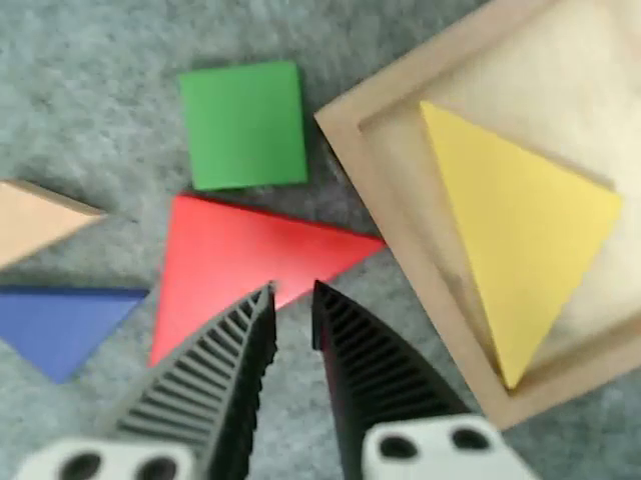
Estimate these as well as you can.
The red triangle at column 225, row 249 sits 6 inches from the camera.
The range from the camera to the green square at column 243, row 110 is 5 inches.
